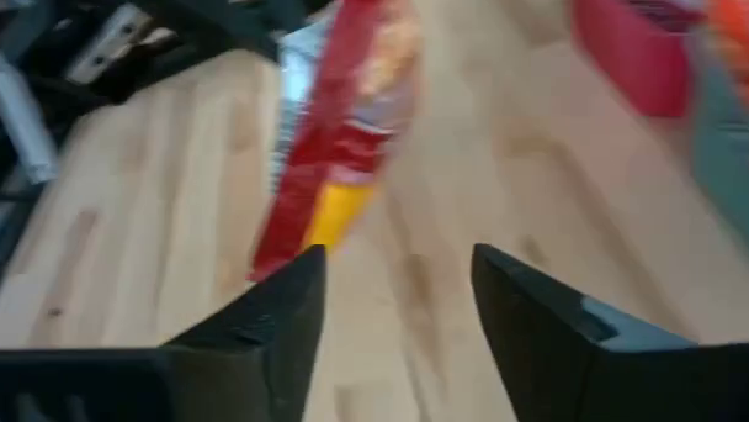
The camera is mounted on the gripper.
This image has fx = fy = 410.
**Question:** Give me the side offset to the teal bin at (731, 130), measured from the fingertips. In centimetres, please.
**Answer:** Right 13.6 cm

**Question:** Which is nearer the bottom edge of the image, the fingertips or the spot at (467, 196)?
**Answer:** The fingertips

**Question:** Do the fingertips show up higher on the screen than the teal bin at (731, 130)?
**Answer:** No

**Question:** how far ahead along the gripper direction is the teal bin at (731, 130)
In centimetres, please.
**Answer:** Approx. 6.8 cm

